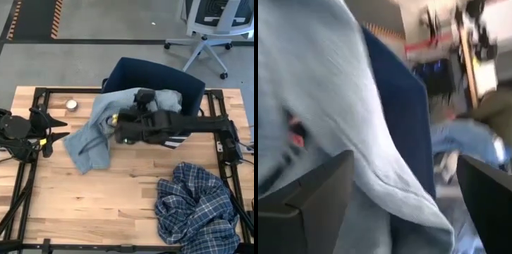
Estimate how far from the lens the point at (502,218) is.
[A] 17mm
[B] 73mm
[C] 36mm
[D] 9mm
B

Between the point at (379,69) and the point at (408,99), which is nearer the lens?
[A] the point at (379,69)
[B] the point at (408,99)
A

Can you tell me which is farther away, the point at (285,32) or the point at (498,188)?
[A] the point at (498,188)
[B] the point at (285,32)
B

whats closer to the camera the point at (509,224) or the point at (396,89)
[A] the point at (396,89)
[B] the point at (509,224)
B

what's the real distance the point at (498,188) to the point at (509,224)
11mm

